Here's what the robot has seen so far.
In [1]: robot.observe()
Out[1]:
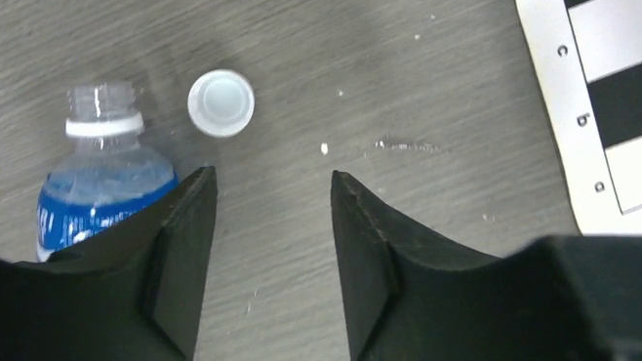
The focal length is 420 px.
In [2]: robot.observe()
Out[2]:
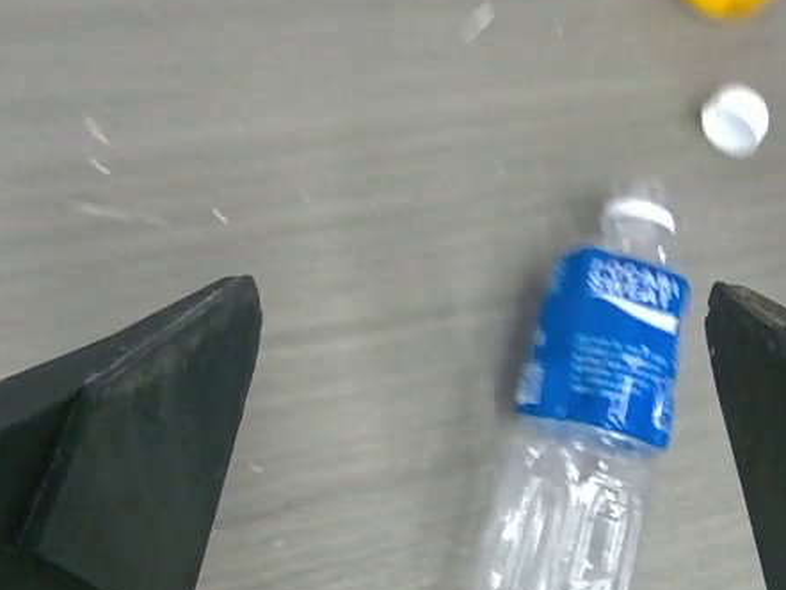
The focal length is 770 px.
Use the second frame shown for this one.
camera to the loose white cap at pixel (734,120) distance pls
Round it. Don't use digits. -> forty centimetres
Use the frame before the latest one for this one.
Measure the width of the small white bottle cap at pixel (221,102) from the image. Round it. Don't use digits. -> three centimetres
